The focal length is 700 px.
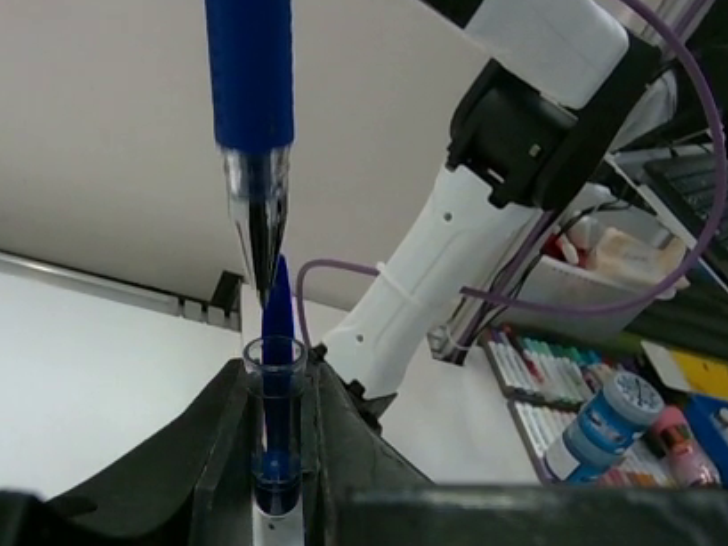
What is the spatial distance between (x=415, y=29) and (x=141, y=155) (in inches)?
13.16

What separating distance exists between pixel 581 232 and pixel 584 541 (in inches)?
39.34

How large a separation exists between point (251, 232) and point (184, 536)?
43 millimetres

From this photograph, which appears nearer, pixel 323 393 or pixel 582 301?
pixel 323 393

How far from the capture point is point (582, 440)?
2.654 ft

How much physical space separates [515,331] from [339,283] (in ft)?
0.987

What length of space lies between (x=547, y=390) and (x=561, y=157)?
1.875 ft

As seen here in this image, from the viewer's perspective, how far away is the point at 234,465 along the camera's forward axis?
104mm

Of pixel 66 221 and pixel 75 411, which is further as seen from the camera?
pixel 66 221

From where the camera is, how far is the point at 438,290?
1.764 feet

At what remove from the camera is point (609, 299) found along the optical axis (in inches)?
41.39

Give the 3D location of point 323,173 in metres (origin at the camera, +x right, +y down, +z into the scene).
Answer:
(-0.050, -0.118, 0.834)

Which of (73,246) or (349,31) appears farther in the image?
(73,246)

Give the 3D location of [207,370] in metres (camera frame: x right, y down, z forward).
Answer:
(-0.173, 0.108, 0.754)

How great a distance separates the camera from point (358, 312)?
573 mm

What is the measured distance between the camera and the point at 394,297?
21.61 inches

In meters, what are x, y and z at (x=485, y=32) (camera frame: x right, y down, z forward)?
(0.059, -0.118, 0.351)

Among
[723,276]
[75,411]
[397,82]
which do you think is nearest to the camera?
[75,411]

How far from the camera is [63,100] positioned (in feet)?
2.400

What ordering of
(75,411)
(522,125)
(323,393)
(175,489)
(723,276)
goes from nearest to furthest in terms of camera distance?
(175,489), (323,393), (522,125), (75,411), (723,276)

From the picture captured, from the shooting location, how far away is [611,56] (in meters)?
0.439

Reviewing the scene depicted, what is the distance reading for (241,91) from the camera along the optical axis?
85 millimetres

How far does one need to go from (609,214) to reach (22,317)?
2.382 ft
